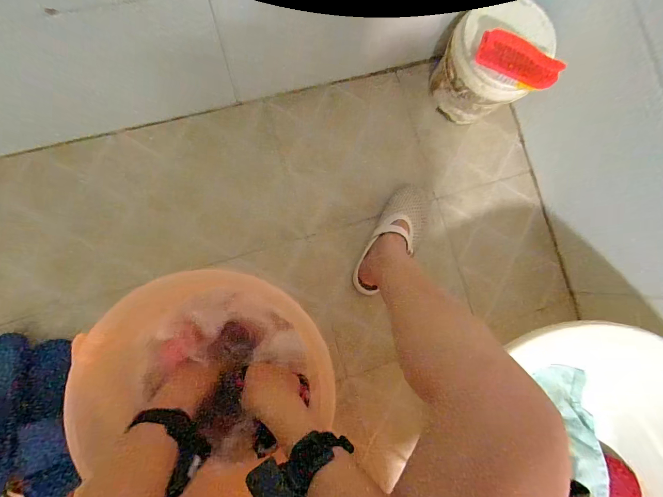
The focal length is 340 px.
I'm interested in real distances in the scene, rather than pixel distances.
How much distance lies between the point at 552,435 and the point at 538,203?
0.587 meters

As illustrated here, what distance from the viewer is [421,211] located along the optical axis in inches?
29.02

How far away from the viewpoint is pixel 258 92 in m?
0.700

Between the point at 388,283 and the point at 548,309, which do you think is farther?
the point at 548,309

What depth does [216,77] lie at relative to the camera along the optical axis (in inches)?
25.77

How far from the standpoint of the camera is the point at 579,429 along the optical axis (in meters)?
0.699

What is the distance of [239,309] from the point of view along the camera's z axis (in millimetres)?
577

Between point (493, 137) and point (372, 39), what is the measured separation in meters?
0.346

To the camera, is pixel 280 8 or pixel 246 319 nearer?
pixel 246 319

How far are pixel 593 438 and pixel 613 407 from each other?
79mm

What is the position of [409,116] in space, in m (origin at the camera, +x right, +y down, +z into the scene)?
(0.174, -0.295, 0.770)

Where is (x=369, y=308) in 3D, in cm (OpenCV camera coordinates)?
(7.8, 12.4, 70.8)

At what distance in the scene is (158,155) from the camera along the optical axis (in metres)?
0.692

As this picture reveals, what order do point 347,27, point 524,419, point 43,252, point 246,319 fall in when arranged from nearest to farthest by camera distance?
point 524,419 < point 246,319 < point 43,252 < point 347,27

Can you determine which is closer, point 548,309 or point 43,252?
point 43,252

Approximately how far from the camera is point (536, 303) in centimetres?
76.4

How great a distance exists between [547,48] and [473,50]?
0.423 feet

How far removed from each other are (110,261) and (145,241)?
0.074 m

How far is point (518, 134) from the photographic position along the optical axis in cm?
79.5

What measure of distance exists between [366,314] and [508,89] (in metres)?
0.492

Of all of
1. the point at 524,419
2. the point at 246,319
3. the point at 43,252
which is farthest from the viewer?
the point at 43,252

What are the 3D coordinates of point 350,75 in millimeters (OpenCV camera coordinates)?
(42, -377, 746)

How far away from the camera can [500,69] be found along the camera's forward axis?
1.927ft
